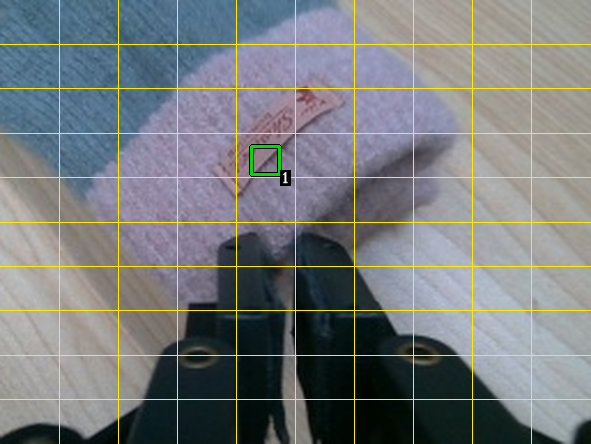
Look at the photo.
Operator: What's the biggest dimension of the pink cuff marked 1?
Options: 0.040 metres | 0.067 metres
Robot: 0.067 metres
